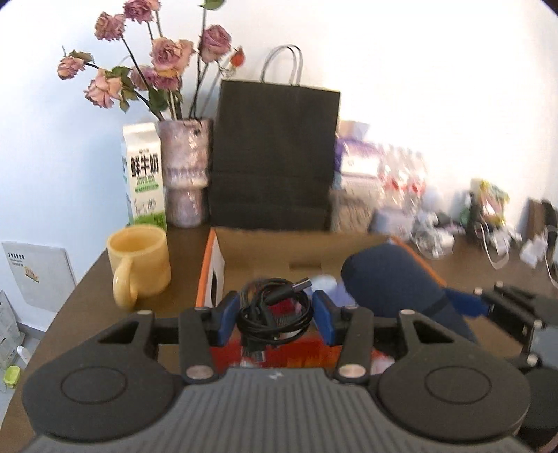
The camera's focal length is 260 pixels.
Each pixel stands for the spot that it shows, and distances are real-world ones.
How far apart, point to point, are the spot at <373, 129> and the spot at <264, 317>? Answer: 64.4 cm
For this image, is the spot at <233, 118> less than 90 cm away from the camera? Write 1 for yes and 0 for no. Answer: 1
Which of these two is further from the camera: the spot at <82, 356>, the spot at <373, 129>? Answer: The spot at <373, 129>
